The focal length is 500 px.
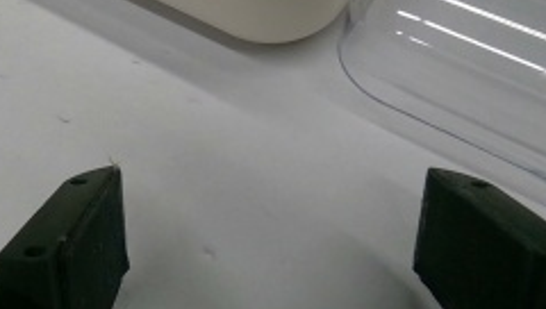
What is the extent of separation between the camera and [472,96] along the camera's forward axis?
0.471 ft

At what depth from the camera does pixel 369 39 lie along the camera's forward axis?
0.502ft

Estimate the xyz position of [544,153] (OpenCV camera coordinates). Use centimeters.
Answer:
(7.0, 0.0, 13.4)

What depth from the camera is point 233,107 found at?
0.135 meters

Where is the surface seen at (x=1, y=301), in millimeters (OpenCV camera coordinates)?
(-36, 20, 62)

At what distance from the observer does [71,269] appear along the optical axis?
6.5 cm

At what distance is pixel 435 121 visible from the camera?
13.8 cm

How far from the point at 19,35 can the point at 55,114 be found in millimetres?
35

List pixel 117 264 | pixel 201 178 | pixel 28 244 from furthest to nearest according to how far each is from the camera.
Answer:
pixel 201 178
pixel 117 264
pixel 28 244

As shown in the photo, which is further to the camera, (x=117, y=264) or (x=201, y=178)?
(x=201, y=178)

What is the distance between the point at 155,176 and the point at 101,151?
0.016 metres

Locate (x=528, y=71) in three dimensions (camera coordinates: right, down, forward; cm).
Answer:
(7.3, -2.4, 15.1)

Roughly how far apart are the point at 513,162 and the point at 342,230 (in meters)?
0.050

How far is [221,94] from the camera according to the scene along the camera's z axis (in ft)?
0.452

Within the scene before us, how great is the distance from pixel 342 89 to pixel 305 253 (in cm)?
5.1

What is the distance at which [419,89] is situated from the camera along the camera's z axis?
144 mm

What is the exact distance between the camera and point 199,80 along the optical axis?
0.140 meters

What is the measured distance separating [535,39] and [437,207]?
9.4cm

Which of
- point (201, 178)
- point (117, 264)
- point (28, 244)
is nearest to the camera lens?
point (28, 244)

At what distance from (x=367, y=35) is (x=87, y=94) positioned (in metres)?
0.084

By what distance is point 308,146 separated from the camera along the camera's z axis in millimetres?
130

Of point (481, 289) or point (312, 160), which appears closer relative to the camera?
point (481, 289)

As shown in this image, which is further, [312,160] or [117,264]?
[312,160]
